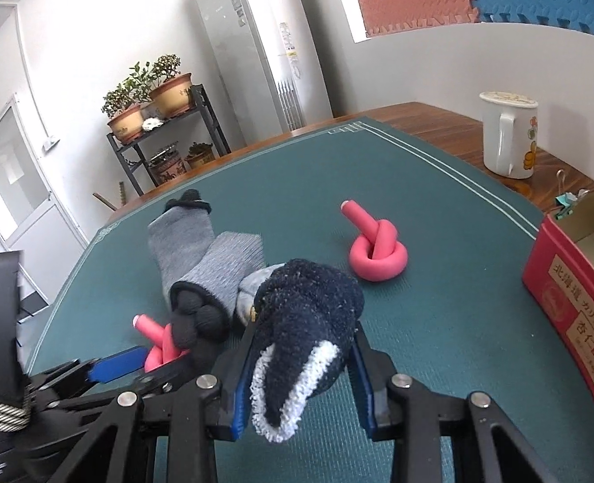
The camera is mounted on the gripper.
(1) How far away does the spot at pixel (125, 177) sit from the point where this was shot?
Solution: 1.643 m
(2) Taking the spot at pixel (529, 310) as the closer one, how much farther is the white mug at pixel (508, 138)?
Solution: 0.091 m
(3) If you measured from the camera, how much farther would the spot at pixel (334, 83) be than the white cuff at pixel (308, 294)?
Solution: 1.243 m
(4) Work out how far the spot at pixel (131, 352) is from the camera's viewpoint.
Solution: 0.179 m
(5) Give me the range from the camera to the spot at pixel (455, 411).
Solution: 0.059 m
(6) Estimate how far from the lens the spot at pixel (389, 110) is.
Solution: 0.622 m
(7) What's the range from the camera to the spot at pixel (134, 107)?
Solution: 1.179 m
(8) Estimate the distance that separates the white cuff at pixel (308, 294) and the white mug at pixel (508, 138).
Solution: 0.301 m
